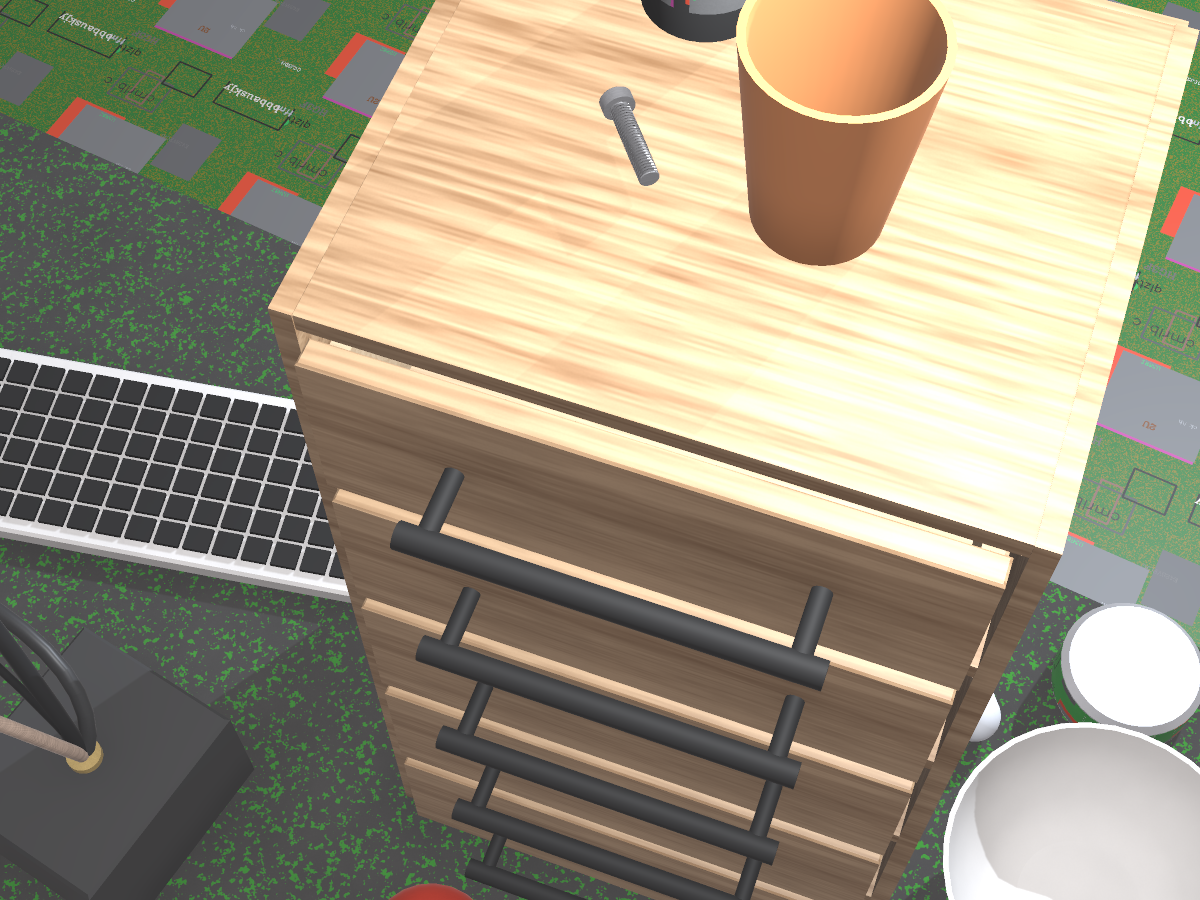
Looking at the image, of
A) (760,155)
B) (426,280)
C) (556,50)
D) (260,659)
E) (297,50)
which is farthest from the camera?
(297,50)

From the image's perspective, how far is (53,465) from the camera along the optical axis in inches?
45.49

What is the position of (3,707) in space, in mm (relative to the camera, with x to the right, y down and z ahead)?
(-361, 156, 1092)

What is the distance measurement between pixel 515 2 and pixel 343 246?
0.129m

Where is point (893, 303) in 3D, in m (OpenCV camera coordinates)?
(0.101, -0.051, 0.622)

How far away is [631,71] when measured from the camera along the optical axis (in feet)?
2.211

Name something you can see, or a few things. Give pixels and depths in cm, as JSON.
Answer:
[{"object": "bolt", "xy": [629, 132], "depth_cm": 64.7}, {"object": "cup", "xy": [826, 159], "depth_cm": 56.8}]

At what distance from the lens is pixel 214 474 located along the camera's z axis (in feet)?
3.780

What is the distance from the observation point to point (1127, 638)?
1.076m

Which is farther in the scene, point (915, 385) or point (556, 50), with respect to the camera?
point (556, 50)

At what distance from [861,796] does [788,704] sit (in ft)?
0.302

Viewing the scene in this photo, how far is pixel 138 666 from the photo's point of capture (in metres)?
1.014

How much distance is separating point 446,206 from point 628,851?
445 mm

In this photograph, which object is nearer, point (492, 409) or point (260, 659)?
point (492, 409)

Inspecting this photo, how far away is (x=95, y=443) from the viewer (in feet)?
3.827

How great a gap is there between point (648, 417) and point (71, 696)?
1.625ft

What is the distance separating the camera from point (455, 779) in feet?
3.172

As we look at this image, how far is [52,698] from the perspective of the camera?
949mm
